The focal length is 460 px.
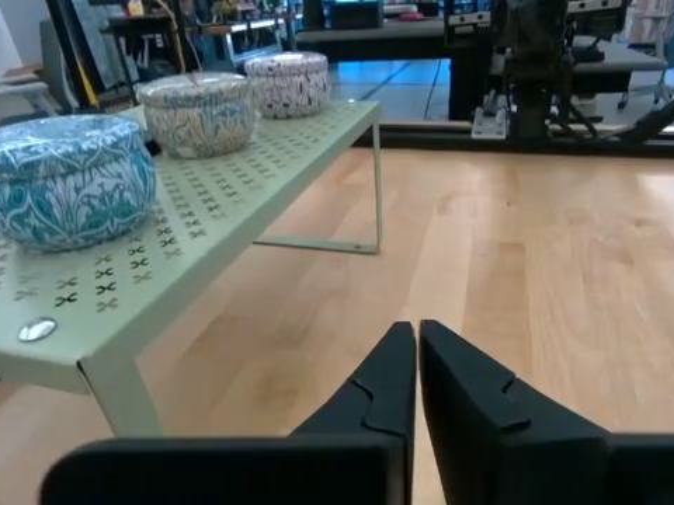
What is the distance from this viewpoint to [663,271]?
366mm

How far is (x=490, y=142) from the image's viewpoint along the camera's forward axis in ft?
2.173

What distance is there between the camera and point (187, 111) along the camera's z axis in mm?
252

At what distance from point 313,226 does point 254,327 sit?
0.559 feet

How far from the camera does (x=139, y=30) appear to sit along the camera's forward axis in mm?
4002

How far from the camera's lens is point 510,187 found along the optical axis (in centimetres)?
54.4

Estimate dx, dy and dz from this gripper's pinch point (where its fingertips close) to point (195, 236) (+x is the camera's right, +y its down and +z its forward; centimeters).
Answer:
(-7.2, -2.6, 7.1)

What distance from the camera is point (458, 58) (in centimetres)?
97.1

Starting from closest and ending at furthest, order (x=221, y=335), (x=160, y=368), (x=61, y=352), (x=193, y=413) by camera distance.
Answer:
1. (x=61, y=352)
2. (x=193, y=413)
3. (x=160, y=368)
4. (x=221, y=335)

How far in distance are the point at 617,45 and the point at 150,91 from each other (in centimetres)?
114.4

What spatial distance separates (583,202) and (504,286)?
207 millimetres

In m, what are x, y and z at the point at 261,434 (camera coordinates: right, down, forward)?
(-0.043, 0.104, 0.261)

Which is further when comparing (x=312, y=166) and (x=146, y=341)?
(x=312, y=166)

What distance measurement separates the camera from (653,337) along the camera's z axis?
0.980 feet

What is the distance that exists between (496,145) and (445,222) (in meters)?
0.256

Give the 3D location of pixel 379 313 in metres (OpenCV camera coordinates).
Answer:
(0.033, 0.047, 0.350)

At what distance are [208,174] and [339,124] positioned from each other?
0.113m

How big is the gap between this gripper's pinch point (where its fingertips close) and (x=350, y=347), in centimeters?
21.5

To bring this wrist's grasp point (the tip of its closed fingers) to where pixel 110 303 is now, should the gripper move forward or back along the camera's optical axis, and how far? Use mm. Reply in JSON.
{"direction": "forward", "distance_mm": 35}

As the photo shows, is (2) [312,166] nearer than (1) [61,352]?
No

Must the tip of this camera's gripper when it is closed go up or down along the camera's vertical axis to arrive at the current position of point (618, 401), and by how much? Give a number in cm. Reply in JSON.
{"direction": "down", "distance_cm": 6.8}

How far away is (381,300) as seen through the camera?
36.4 cm

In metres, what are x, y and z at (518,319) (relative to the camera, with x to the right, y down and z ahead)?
(0.135, 0.050, 0.328)

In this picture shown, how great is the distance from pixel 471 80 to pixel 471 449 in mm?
1043

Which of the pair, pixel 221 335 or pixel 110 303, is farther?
pixel 221 335

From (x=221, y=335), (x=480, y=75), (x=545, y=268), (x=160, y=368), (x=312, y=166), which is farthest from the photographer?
(x=480, y=75)

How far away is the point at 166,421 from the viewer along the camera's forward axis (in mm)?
277
